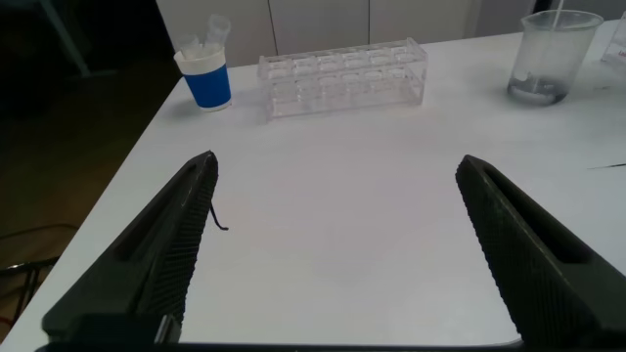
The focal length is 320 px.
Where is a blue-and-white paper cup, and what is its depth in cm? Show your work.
Position in the image: (202, 69)
Opposite edges: (199, 58), (208, 111)
Apparent size = sqrt((208 - 199)**2 + (111 - 58)**2) = 54 px
Actual size ~ 8.6 cm
Distance from the camera = focal length * actual size / apparent size = 320 * 8.6 / 54 = 51.0 cm
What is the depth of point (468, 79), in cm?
51.4
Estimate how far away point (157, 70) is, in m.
2.904
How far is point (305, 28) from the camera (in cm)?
129.6
